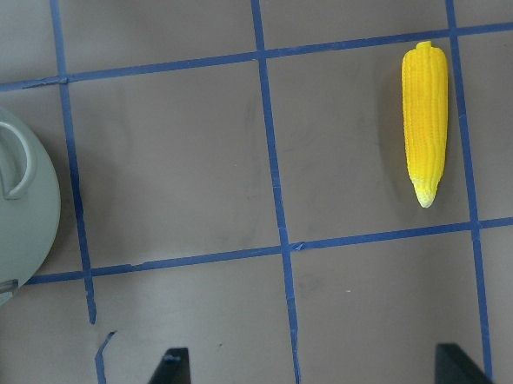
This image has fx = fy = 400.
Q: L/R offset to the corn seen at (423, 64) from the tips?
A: right by 14.5 cm
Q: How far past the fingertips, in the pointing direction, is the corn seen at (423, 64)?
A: about 30.9 cm
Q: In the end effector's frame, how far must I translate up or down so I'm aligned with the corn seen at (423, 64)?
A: up by 18.8 cm
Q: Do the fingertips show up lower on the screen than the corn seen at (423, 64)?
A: yes
